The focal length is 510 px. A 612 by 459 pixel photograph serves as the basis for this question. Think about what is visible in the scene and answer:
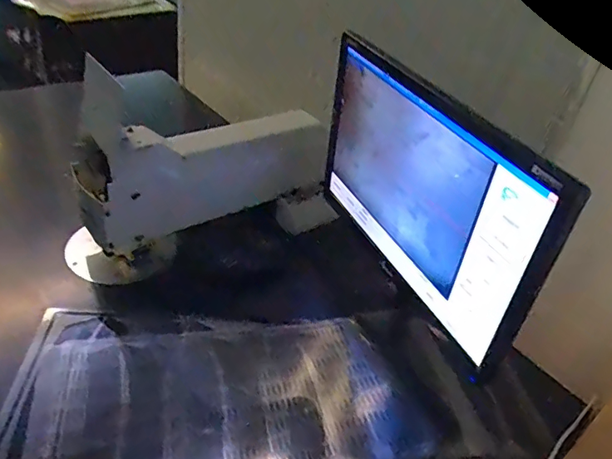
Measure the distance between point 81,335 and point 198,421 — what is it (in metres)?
0.212

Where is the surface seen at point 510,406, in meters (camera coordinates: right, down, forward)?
(0.271, 0.234, 0.669)

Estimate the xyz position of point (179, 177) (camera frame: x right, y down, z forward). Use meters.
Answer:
(-0.201, -0.082, 0.801)

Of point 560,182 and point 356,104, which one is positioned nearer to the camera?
point 560,182

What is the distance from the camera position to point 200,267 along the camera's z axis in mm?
860

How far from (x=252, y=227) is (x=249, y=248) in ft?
0.122

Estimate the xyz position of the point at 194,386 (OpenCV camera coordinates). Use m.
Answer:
(-0.146, 0.205, 0.660)

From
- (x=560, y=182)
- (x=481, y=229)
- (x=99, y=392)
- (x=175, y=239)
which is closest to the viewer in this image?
(x=560, y=182)

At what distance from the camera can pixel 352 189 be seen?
840 millimetres

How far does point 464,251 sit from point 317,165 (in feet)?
1.409

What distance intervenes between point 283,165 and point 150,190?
26.3 centimetres

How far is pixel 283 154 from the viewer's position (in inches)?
37.01

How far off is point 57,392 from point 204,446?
0.640 feet

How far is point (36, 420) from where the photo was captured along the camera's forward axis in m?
0.592

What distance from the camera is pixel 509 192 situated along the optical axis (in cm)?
52.6

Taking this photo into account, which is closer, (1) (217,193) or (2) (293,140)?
(1) (217,193)

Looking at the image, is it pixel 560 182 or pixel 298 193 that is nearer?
pixel 560 182

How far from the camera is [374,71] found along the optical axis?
684 millimetres

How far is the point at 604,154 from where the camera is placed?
2.396 ft

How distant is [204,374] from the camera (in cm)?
67.4

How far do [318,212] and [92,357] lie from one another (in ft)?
1.571

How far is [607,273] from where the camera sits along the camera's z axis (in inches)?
29.26

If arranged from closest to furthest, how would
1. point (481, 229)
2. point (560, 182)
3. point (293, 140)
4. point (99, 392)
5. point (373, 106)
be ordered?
point (560, 182) → point (481, 229) → point (99, 392) → point (373, 106) → point (293, 140)
